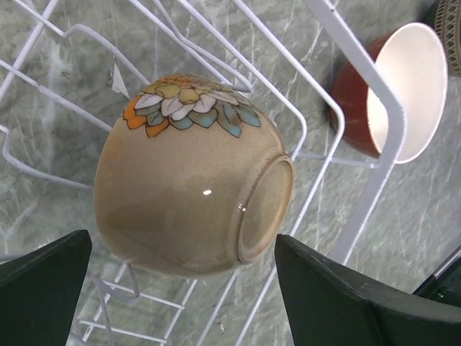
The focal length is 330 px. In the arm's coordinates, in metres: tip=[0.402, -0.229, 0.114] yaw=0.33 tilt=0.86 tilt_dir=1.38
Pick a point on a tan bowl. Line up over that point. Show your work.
Tan bowl: at (194, 182)
Going straight down, the gripper lands at: (181, 239)
Error right in the image ≈ -0.001 m
Error up in the image ≈ 0.028 m
Image right, in the arm's axes = (cos(yaw), sin(yaw)) = (cos(0.33), sin(0.33)) = (0.946, 0.324)
Image up, in the arm's axes = (-sin(yaw), cos(yaw)) = (-0.324, 0.946)
Move = error right · image right + error up · image up = -0.001 · (0.946, 0.324) + 0.028 · (-0.324, 0.946) = (-0.010, 0.026) m
Goal = tip + move = (0.402, -0.229) + (-0.010, 0.026) = (0.392, -0.203) m
Distance to move = √((-0.010)² + 0.026²) = 0.028 m
Lined up before moving (within 0.02 m)? 0.028 ≥ 0.02, so no
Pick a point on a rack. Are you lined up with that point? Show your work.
Rack: at (109, 290)
Going straight down, the gripper lands at: (181, 239)
Error right in the image ≈ -0.010 m
Error up in the image ≈ -0.062 m
Image right, in the arm's axes = (cos(yaw), sin(yaw)) = (cos(0.33), sin(0.33)) = (0.946, 0.324)
Image up, in the arm's axes = (-sin(yaw), cos(yaw)) = (-0.324, 0.946)
Move = error right · image right + error up · image up = -0.010 · (0.946, 0.324) + (-0.062) · (-0.324, 0.946) = (0.011, -0.062) m
Goal = tip + move = (0.402, -0.229) + (0.011, -0.062) = (0.413, -0.291) m
Distance to move = √(0.011² + (-0.062)²) = 0.063 m
Lined up (within 0.02 m)? 0.063 ≥ 0.02, so no
